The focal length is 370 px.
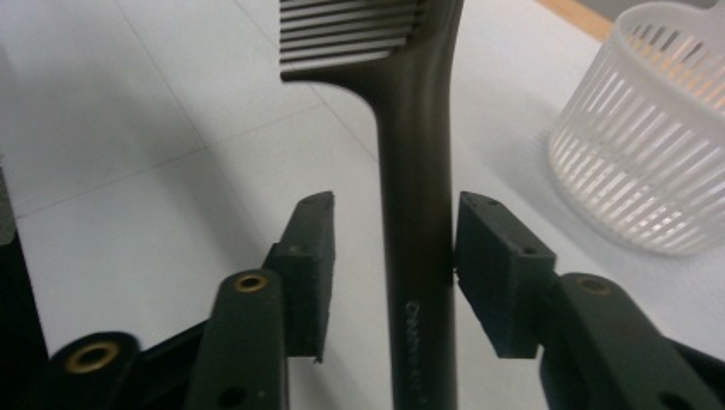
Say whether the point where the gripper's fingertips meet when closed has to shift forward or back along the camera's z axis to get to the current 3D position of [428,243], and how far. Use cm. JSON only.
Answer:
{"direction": "back", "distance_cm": 3.2}

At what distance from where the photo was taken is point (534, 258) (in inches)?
2.75

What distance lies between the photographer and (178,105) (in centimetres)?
26.4

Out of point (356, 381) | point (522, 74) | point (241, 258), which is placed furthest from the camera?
point (522, 74)

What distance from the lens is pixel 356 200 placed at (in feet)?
0.770

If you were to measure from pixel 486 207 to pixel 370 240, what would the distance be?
136mm

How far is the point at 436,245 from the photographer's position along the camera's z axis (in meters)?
0.081

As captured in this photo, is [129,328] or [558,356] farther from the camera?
[129,328]

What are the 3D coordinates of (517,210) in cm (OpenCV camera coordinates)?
(10.2, 0.4, 24.3)

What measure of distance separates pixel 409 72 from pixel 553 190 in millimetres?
215

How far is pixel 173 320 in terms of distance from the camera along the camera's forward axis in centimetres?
18.3

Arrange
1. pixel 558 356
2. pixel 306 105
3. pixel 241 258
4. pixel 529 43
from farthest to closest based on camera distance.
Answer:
pixel 529 43 > pixel 306 105 > pixel 241 258 > pixel 558 356

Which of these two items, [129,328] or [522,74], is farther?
[522,74]

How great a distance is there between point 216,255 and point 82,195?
90mm

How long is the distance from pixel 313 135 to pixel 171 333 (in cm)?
15.1

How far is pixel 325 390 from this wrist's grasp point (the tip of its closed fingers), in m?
0.103

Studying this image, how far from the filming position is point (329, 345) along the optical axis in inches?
7.23

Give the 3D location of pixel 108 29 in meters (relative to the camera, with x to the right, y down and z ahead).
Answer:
(-0.207, -0.143, 0.302)

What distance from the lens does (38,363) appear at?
169 millimetres

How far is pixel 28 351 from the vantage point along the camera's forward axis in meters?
0.172

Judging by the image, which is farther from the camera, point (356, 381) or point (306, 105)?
point (306, 105)

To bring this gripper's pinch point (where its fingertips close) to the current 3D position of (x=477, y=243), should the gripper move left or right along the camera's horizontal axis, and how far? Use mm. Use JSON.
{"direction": "right", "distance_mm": 17}

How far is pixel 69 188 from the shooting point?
0.217 meters

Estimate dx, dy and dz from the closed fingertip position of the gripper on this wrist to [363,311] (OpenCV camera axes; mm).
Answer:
(-8, 50, 83)

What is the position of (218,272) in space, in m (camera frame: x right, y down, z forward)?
(-0.077, 0.037, 0.199)

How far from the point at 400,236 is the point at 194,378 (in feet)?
0.155
